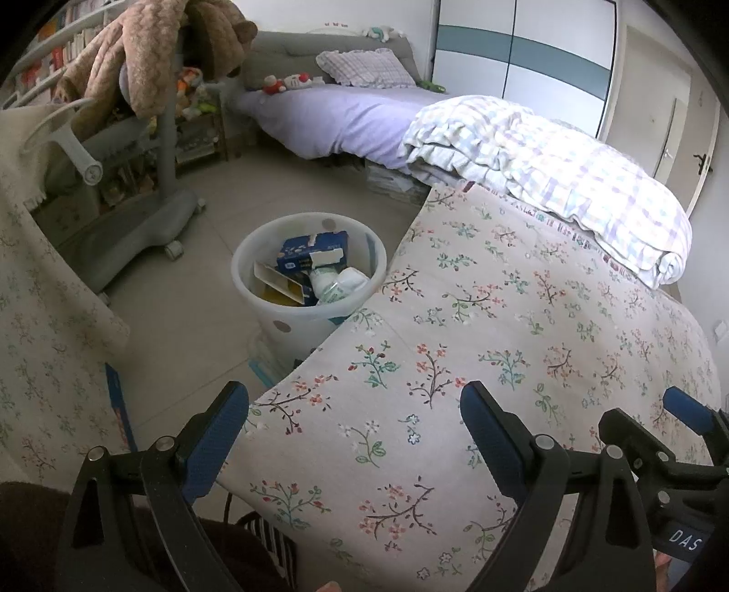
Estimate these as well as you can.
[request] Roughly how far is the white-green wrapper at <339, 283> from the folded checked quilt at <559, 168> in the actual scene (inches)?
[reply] 18.4
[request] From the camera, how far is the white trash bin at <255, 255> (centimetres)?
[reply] 34.9
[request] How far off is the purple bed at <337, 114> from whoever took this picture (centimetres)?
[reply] 78.4
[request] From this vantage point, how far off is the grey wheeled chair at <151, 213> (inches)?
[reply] 28.9
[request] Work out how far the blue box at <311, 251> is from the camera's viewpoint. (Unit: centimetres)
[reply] 33.0
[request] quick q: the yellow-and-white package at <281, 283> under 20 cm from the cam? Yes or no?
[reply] No
